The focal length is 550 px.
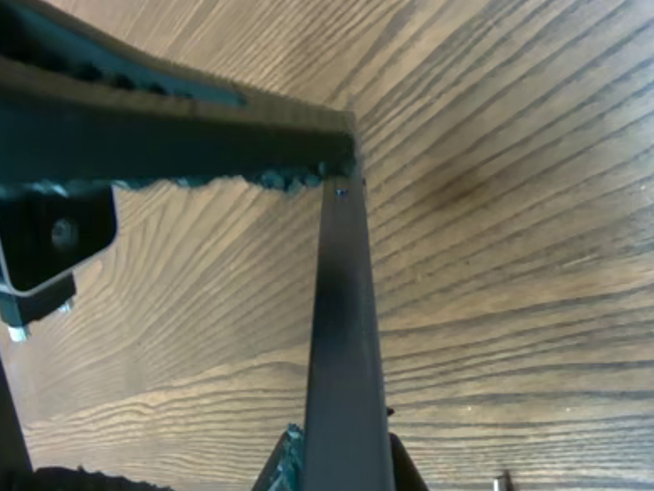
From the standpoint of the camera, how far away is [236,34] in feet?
1.034

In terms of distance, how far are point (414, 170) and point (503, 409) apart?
0.338ft

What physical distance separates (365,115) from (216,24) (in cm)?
13.7

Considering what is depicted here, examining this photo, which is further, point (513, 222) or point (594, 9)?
point (513, 222)

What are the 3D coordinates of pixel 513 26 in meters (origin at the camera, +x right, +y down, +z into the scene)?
(0.067, -0.079, 0.194)

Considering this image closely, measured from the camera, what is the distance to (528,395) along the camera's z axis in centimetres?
19.8

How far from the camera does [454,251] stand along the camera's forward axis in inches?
8.58

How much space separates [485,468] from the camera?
21.4cm

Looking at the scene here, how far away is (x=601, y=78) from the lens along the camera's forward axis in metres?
0.172

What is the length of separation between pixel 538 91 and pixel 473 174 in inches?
1.50

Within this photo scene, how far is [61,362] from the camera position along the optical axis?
0.585m

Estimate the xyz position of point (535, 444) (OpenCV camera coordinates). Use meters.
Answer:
(0.078, 0.075, 0.197)

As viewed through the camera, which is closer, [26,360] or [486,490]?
[486,490]

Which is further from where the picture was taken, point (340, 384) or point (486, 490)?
point (486, 490)

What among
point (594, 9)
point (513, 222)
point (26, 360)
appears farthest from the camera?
point (26, 360)

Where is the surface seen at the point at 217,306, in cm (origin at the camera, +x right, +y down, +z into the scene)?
(-6.9, 3.9, 35.0)

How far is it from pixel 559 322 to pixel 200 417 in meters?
0.270

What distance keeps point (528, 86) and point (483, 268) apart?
0.069 metres

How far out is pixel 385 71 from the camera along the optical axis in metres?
0.237

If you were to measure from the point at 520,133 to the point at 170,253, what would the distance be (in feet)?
0.888

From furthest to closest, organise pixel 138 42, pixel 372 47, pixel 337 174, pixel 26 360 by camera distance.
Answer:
pixel 26 360, pixel 138 42, pixel 372 47, pixel 337 174

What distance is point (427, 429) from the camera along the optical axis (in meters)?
0.234

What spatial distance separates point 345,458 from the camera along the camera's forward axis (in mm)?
69
